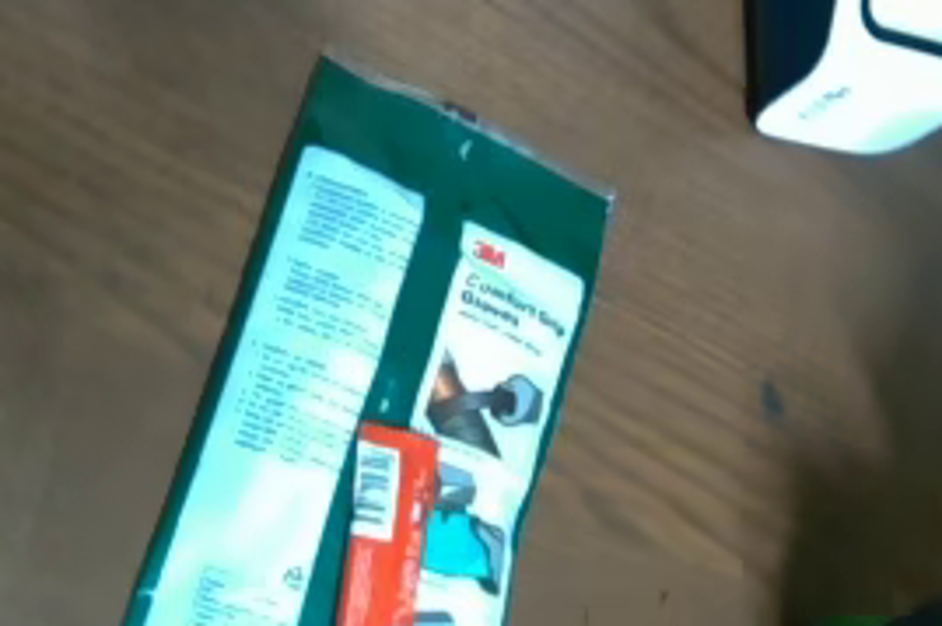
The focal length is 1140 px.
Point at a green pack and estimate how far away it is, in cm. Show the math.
Pixel: (421, 260)
Edges: (178, 464), (510, 566)
Span in the image = √((510 - 178)² + (566 - 464)²) = 347 px
Real span ≈ 12.9 cm
Distance from the camera = focal length · real span / span in the image = 1140 · 12.9 / 347 = 42.4 cm
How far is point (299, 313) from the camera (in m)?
0.410
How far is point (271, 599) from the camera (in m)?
0.383
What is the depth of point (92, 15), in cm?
41.7
